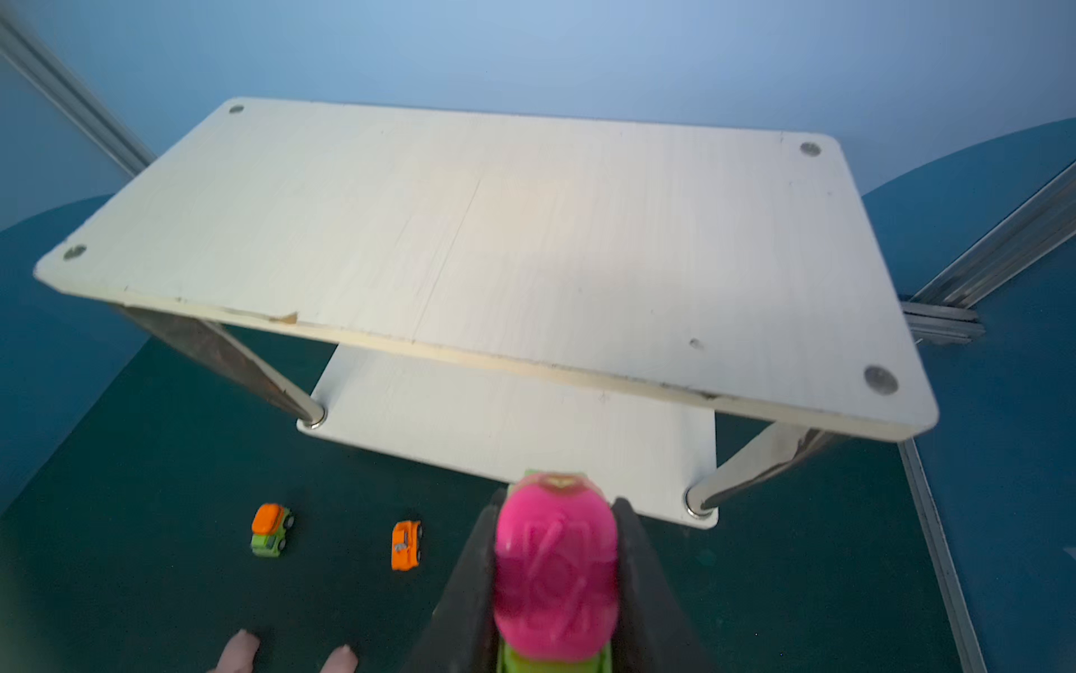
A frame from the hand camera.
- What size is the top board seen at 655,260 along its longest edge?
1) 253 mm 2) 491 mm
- 2
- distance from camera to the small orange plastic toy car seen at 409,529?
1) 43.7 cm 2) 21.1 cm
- 1
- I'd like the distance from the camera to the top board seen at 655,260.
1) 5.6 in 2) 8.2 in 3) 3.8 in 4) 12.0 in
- 2
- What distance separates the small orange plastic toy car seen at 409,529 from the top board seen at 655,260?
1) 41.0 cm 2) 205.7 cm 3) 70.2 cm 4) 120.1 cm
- 1
